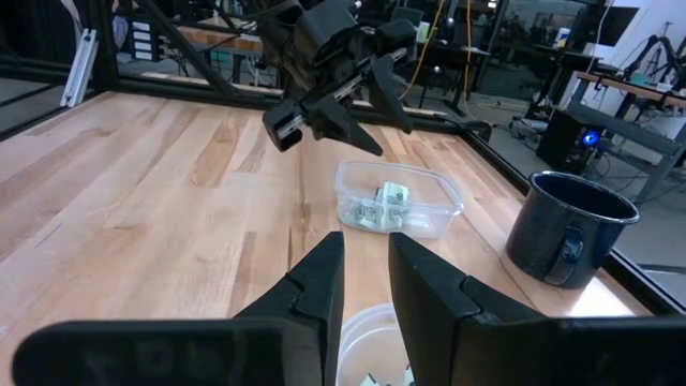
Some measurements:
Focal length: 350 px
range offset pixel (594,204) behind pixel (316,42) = 7 centimetres.
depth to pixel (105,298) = 26 centimetres.
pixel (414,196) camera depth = 48 centimetres.
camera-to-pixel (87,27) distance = 61 centimetres.
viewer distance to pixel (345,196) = 38 centimetres.
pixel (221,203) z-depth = 39 centimetres.
